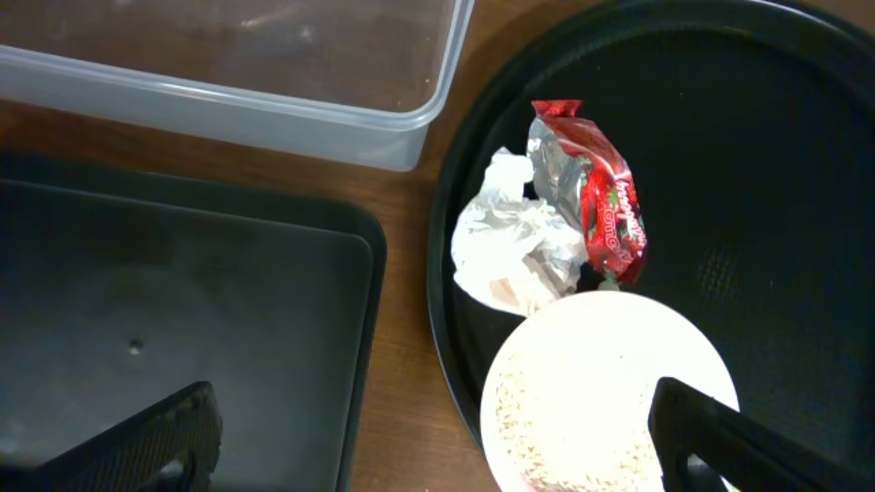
Determine the physical width of the white napkin at (x=517, y=253).
Answer: 70 mm
The shallow black tray at (x=725, y=84) and the white napkin at (x=517, y=253): which one is nearer to the camera?
Answer: the white napkin
What is the direct line distance between the white napkin at (x=517, y=253) and the shallow black tray at (x=725, y=84)?
Answer: 199 mm
